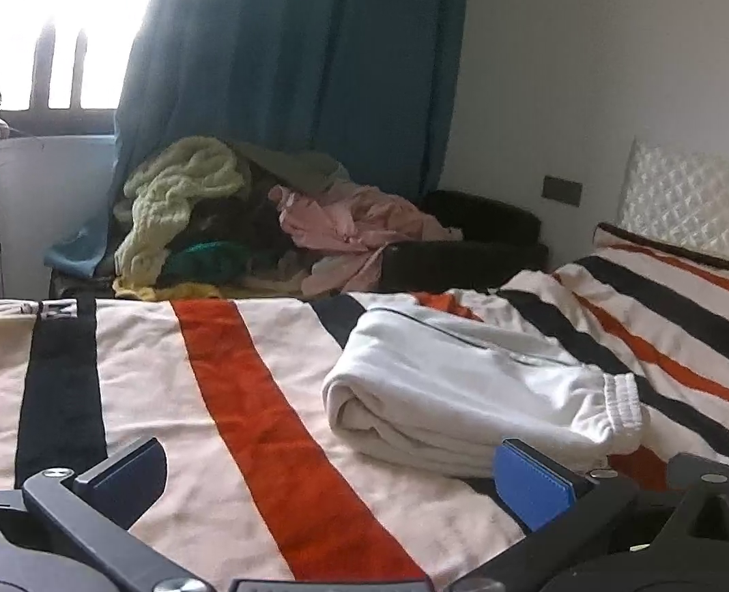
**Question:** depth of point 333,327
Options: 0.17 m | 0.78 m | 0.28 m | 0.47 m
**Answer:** 0.78 m

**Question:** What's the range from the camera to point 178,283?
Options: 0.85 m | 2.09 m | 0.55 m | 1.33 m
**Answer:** 1.33 m

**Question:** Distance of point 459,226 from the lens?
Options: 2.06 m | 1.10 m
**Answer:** 2.06 m

